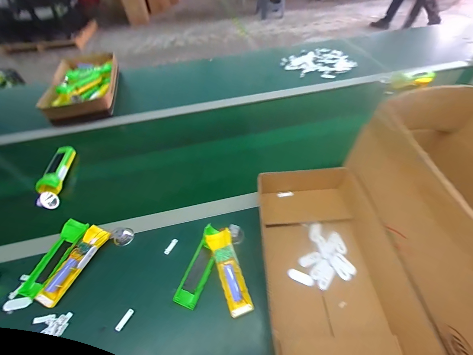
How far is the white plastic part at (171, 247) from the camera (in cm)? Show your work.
Endpoints: (176, 239), (165, 254)
Real size: about 4.3 cm
Size in pixels = sqrt((176 - 165)^2 + (254 - 239)^2) = 19 px
Focal length: about 220 px
Distance = focal length * real size / size in pixels = 220 * 4.3 / 19 = 49.8 cm
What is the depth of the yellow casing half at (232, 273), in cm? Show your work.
Endpoints: (216, 232), (244, 314)
Real size: about 17.2 cm
Size in pixels = sqrt((244 - 216)^2 + (314 - 232)^2) = 87 px
Distance = focal length * real size / size in pixels = 220 * 17.2 / 87 = 43.5 cm
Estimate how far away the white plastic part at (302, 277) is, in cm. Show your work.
Endpoints: (287, 271), (314, 283)
Real size: about 5.9 cm
Size in pixels = sqrt((314 - 287)^2 + (283 - 271)^2) = 30 px
Distance = focal length * real size / size in pixels = 220 * 5.9 / 30 = 43.3 cm
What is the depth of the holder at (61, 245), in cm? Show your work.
Endpoints: (79, 221), (25, 297)
Real size: about 19.9 cm
Size in pixels = sqrt((79 - 25)^2 + (297 - 221)^2) = 93 px
Distance = focal length * real size / size in pixels = 220 * 19.9 / 93 = 47.1 cm
